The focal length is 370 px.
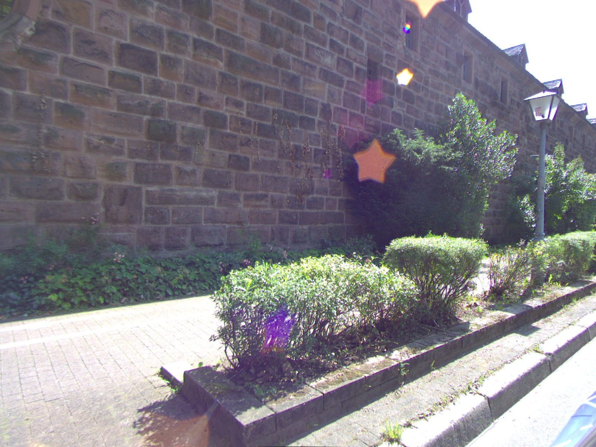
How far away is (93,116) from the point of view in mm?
6308

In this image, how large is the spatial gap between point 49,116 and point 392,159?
7.65 metres

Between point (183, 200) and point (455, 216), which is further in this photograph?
point (455, 216)

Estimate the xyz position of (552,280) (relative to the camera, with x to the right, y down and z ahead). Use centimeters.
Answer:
(462, 99, 671)

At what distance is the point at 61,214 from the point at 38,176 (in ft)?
2.10

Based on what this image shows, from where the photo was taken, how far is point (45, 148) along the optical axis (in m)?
5.88

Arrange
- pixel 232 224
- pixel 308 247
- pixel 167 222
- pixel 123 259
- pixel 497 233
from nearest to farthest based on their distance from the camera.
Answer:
pixel 123 259 → pixel 167 222 → pixel 232 224 → pixel 308 247 → pixel 497 233

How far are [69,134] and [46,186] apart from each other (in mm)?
889

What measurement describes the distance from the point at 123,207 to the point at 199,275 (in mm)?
1896

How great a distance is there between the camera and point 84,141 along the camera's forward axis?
620 cm

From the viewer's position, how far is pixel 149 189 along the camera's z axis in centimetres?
695

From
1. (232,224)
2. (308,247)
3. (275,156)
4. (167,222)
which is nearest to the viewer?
(167,222)

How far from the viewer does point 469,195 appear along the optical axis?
11.7 metres

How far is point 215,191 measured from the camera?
25.9 ft

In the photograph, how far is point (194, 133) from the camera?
24.4 feet

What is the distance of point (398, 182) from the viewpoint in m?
10.3

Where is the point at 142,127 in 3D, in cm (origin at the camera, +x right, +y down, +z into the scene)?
(-287, -170, 684)

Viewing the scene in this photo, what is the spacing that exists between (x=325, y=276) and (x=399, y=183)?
4204 mm

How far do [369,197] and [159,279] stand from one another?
6.24 metres

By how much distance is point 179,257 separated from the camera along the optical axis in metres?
7.25

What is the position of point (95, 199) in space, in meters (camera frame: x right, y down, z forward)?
(-3.48, -0.39, 6.37)

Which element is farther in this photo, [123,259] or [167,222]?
[167,222]

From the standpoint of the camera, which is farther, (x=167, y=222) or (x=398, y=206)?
(x=398, y=206)
